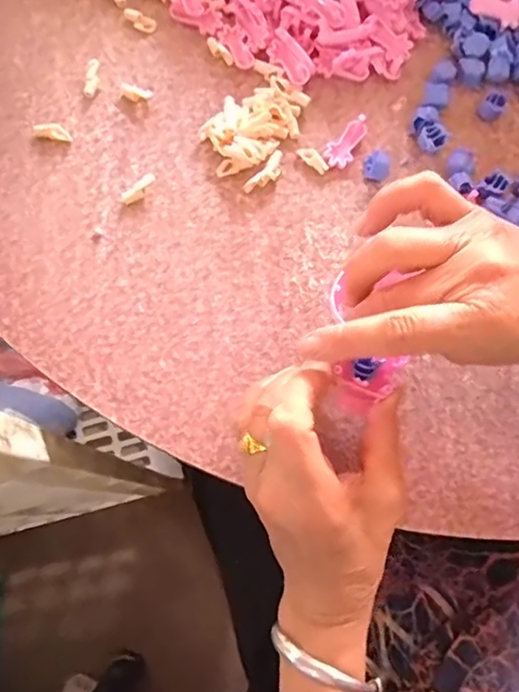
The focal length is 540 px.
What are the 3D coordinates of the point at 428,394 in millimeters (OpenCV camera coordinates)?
(105, 30, 333)

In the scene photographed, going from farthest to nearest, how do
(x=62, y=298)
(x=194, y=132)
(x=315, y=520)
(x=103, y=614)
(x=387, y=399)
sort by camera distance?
(x=103, y=614) → (x=194, y=132) → (x=62, y=298) → (x=387, y=399) → (x=315, y=520)

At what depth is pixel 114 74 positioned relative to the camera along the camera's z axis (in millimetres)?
388

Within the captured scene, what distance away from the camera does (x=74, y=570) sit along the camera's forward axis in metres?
0.93

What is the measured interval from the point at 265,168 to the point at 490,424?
220mm

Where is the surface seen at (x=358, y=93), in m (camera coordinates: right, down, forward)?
(0.074, -0.187, 0.397)

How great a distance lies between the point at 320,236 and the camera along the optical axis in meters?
0.36

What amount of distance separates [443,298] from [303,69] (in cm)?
23.5

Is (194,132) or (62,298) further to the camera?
(194,132)

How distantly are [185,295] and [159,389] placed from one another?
0.06 metres

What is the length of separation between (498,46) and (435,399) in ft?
0.88

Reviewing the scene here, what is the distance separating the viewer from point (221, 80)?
394 millimetres

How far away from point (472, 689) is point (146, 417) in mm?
230

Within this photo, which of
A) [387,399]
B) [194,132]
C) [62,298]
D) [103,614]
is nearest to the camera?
[387,399]

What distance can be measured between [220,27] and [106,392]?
28.4cm

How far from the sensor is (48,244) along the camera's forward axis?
348 mm

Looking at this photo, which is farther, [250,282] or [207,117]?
[207,117]

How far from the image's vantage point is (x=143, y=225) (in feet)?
1.17

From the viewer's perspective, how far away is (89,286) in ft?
1.12

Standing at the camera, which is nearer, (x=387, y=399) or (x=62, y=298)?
(x=387, y=399)

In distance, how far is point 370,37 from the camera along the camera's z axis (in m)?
0.40

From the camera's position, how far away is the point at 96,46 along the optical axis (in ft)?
1.30

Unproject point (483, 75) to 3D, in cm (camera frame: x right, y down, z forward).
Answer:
(16.6, -20.1, 39.7)
